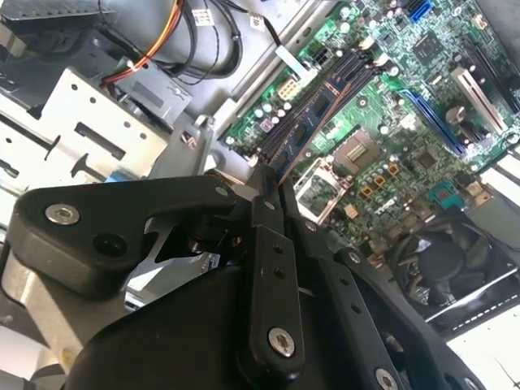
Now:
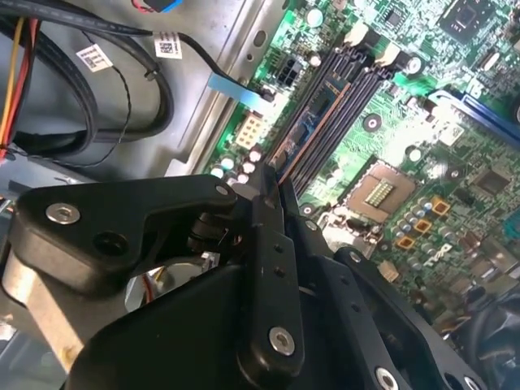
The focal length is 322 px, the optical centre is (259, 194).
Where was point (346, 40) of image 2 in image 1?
[360, 45]
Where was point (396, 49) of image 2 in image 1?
[386, 57]
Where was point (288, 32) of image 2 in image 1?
[326, 32]
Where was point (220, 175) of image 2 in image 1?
[259, 116]
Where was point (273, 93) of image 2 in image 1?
[309, 67]
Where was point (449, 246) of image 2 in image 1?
[393, 202]
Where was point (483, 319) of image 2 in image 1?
[405, 244]
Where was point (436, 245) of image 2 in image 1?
[385, 199]
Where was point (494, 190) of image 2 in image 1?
[426, 165]
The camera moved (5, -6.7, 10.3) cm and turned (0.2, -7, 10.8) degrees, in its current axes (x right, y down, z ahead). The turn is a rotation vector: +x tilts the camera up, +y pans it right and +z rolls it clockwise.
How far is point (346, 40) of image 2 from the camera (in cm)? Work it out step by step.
In image 1: (360, 45)
Lens distortion: small
With the camera's turn undone = (360, 45) rotated by (-0.2, 7, -10.8) degrees = (373, 19)
Shift in x = 373 - 346 = 27 px
Pixels from centre = 373 - 259 = 114 px
Depth = (focal length × move right - pixels from centre × move ahead) / shift = (322 × 5 - 114 × 10.3) / 27 = (1610 - 1174.2) / 27 = 435.8 / 27 = 16.1 cm
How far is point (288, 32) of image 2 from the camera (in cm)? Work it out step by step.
In image 1: (326, 32)
Lens distortion: small
With the camera's turn undone = (326, 32) rotated by (-0.2, 7, -10.8) degrees = (335, 15)
Shift in x = 335 - 288 = 47 px
Pixels from centre = 335 - 259 = 76 px
Depth = (focal length × move right - pixels from centre × move ahead) / shift = (322 × 5 - 76 × 10.3) / 47 = (1610 - 782.8) / 47 = 827.2 / 47 = 17.6 cm
